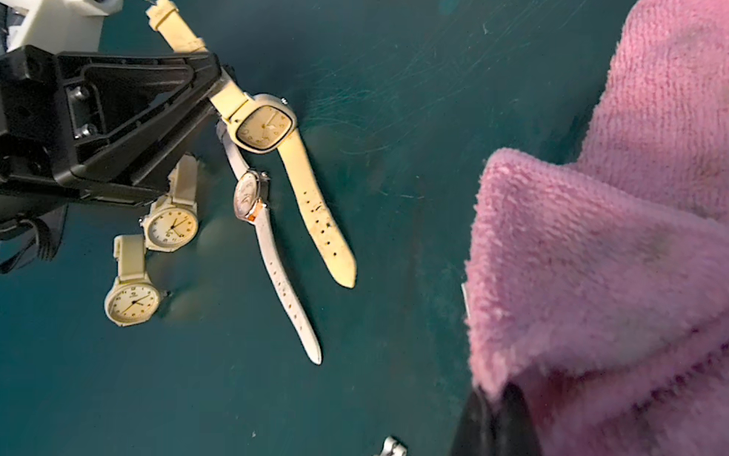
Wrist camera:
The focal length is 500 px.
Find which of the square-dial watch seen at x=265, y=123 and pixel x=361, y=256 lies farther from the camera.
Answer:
square-dial watch seen at x=265, y=123
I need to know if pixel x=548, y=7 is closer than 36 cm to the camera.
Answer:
Yes
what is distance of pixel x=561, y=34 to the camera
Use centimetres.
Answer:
19.1
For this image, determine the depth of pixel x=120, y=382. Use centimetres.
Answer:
46.1
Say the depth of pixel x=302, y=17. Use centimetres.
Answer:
35.1
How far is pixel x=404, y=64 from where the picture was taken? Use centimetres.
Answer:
26.5
